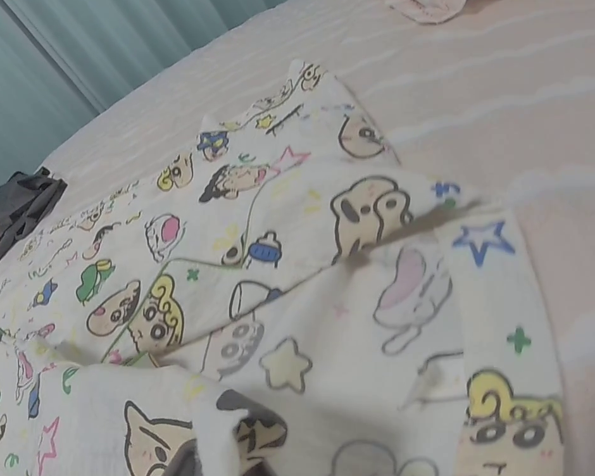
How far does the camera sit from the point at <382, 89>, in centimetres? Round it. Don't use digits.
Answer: twenty-seven centimetres
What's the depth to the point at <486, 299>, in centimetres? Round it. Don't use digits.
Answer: twelve centimetres
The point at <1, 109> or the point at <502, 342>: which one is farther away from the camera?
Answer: the point at <1, 109>
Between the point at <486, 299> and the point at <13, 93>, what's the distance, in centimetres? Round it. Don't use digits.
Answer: two hundred twenty-six centimetres
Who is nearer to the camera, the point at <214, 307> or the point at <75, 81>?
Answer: the point at <214, 307>
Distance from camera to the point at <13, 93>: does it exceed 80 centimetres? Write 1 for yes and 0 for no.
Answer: 1
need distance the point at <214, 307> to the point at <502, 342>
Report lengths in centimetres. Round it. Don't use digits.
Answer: fourteen centimetres
